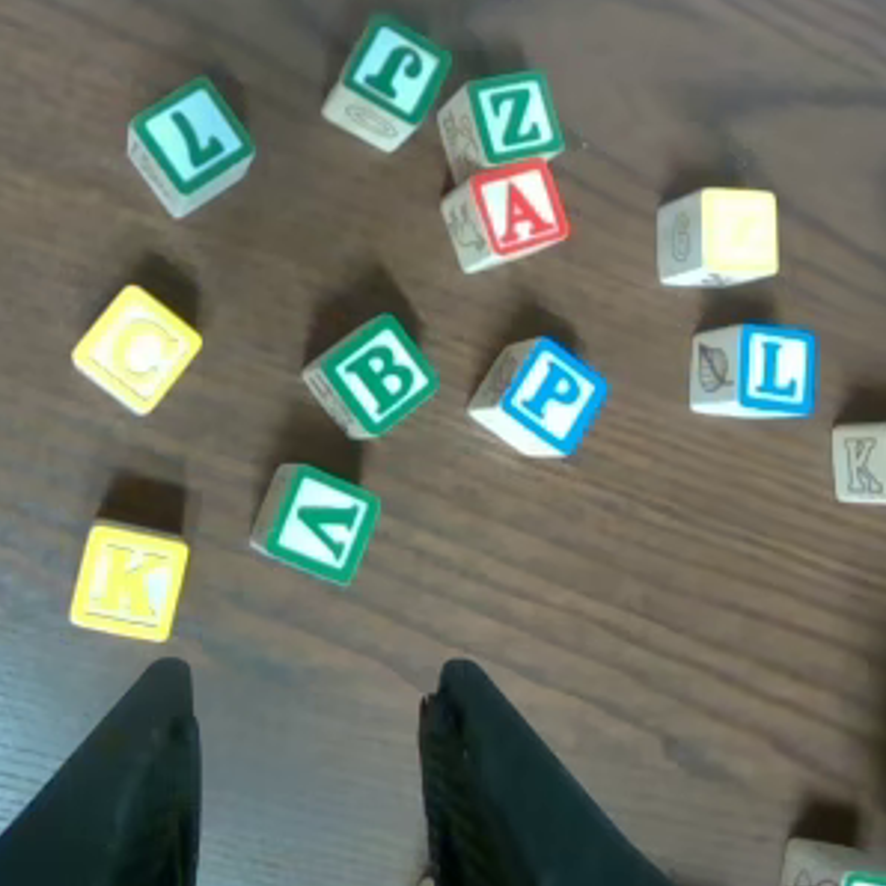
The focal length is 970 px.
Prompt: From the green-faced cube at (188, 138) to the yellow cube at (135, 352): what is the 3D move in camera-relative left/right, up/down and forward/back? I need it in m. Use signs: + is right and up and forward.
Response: [-0.015, -0.068, -0.009]

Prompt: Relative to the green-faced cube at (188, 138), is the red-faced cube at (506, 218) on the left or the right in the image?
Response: right

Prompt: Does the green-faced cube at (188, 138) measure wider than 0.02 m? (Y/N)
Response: Y

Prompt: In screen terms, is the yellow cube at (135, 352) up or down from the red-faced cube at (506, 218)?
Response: down

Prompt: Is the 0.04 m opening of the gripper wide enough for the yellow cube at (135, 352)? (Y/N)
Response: Y

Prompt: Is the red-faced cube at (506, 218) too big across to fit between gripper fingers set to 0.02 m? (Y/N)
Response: Y

